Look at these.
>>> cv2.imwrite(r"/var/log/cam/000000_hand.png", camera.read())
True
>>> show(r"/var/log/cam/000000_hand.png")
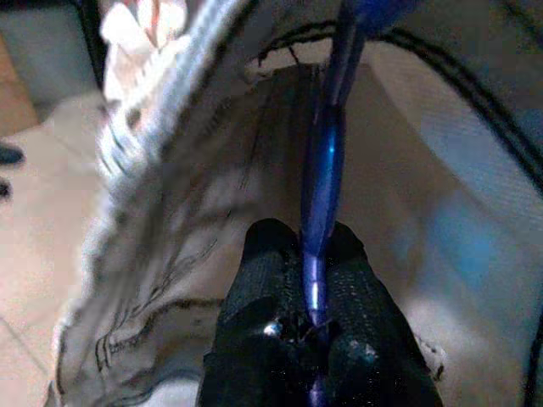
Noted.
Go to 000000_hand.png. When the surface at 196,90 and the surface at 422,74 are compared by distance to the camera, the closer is the surface at 196,90.
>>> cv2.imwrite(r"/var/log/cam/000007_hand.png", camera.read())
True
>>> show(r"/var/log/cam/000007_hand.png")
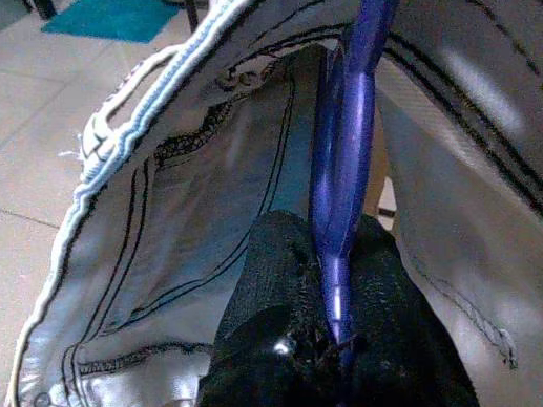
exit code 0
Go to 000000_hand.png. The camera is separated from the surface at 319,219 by 68 millimetres.
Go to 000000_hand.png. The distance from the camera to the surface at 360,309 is 61 millimetres.
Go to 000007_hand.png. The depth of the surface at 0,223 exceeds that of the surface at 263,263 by 935 millimetres.
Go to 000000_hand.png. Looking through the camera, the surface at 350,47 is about 61 millimetres away.
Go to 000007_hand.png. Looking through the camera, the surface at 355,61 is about 65 millimetres away.
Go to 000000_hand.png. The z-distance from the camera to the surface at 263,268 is 69 millimetres.
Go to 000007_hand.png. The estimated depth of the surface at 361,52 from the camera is 64 millimetres.
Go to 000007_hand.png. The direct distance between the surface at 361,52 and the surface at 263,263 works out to 38 millimetres.
